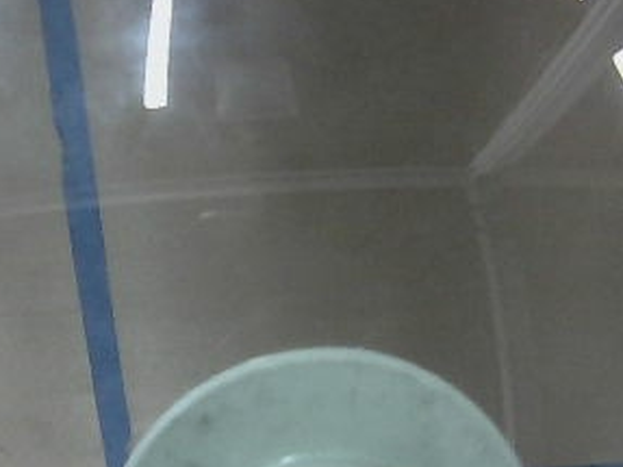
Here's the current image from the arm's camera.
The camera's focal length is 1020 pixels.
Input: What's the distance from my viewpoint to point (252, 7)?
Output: 0.273 m
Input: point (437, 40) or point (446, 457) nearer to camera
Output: point (446, 457)
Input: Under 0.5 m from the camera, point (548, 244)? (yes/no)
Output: yes
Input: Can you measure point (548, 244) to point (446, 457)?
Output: 0.157 m
